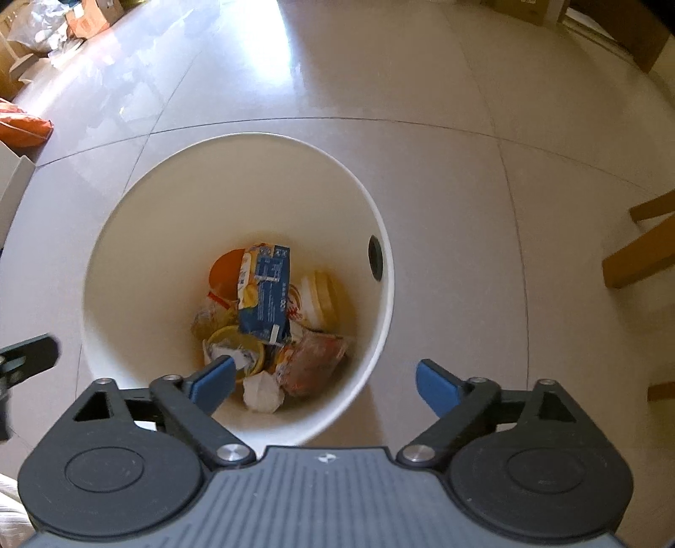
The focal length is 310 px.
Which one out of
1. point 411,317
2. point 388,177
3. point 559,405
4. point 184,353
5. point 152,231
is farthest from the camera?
point 388,177

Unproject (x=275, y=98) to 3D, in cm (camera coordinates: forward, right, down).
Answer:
(59.3, -14.1, -43.4)

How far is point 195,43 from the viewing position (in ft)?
2.341

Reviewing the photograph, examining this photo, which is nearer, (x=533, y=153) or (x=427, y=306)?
(x=427, y=306)

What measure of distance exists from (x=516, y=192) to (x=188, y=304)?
586mm

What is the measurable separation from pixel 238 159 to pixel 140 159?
528 mm

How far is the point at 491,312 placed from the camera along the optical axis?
0.437 meters

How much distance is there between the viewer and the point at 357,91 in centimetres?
59.2

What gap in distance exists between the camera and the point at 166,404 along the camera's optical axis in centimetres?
7.2

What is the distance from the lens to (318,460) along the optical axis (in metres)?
0.058

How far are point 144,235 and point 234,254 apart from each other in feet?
0.425

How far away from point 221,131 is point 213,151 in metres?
0.441

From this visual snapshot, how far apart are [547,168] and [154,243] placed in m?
0.727

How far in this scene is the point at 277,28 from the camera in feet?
2.304

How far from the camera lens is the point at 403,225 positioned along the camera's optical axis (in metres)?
0.485

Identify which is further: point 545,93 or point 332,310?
point 545,93

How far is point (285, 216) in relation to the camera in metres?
0.311

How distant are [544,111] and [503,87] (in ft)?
0.428

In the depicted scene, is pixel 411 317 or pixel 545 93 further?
pixel 545 93

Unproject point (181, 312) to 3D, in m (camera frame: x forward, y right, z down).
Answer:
(0.325, -0.180, 0.026)

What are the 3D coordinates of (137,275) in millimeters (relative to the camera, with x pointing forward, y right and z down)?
(247, -188, -14)

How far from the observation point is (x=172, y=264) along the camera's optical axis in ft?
0.955

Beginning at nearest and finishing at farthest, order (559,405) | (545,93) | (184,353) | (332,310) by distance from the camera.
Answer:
(559,405)
(184,353)
(332,310)
(545,93)
